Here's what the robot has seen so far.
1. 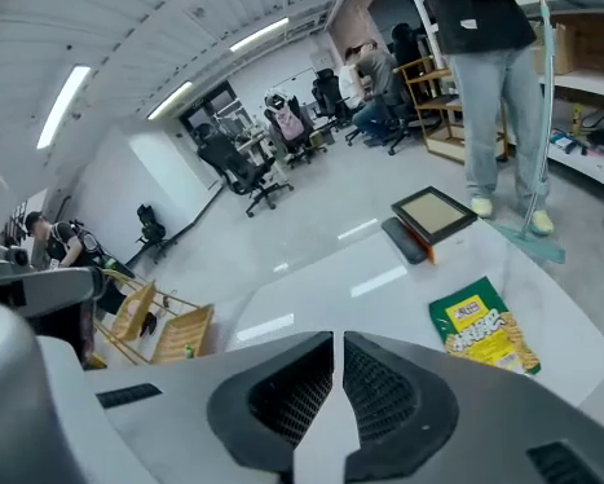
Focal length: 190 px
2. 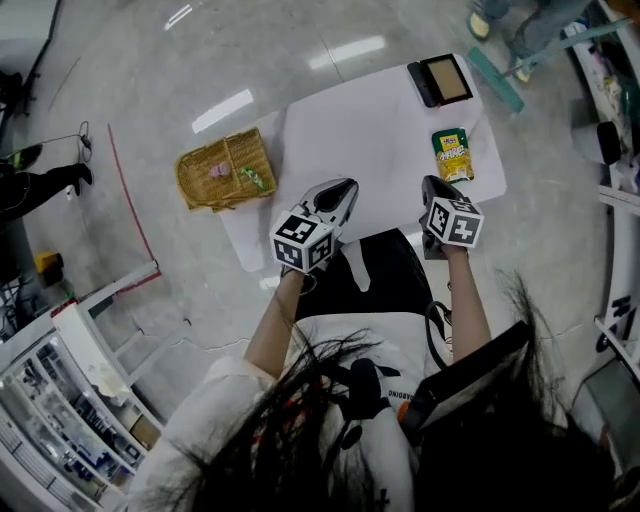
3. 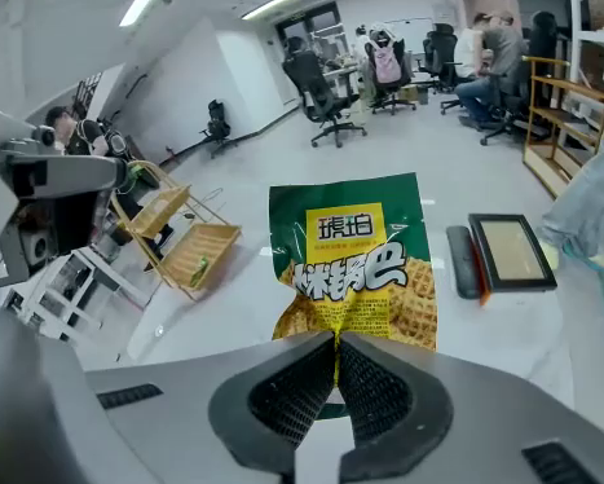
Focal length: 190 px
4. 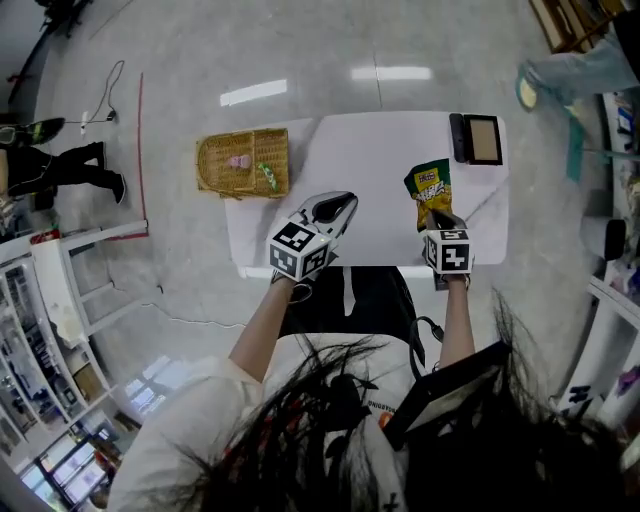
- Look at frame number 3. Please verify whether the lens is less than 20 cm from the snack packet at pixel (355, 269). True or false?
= True
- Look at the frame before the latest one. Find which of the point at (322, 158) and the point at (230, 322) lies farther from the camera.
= point at (322, 158)
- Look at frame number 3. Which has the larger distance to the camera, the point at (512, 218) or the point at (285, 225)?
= point at (512, 218)
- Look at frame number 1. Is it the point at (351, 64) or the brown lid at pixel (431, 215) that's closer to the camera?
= brown lid at pixel (431, 215)
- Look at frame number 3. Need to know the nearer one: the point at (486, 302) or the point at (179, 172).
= point at (486, 302)
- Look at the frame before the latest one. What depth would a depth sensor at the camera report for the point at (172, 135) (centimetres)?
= 435.7
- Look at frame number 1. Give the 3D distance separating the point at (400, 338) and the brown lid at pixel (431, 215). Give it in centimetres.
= 23.2
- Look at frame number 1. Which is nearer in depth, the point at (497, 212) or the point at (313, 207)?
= point at (497, 212)
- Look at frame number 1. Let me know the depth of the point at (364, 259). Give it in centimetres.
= 43.7
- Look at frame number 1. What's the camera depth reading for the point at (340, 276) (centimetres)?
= 44.1
